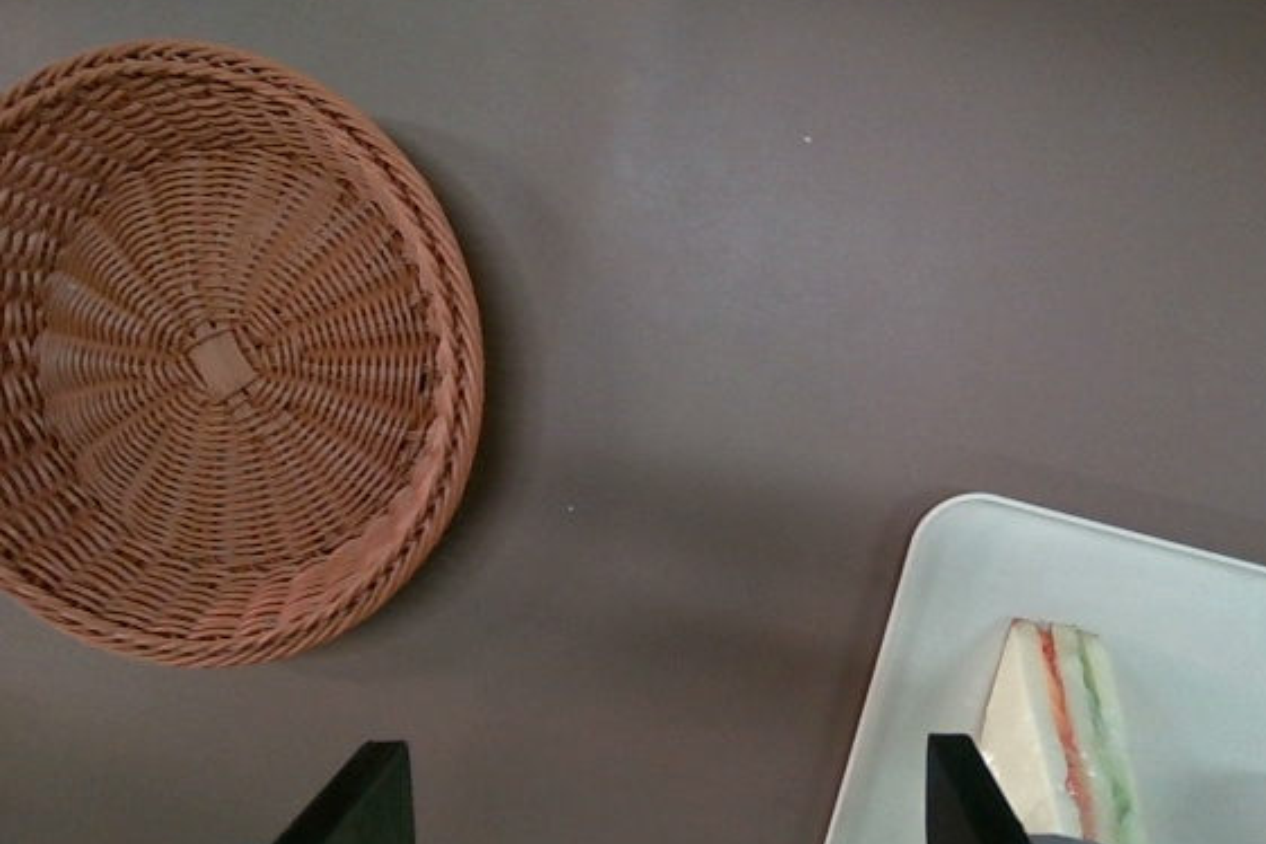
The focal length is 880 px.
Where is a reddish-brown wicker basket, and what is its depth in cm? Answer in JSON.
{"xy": [215, 362], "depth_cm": 45.1}
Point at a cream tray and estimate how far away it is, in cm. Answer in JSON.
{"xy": [1264, 655], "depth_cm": 43.8}
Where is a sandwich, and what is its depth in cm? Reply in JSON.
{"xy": [1061, 734], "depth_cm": 41.3}
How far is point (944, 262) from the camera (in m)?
0.434
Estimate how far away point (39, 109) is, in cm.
40.8
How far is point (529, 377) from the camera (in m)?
0.452
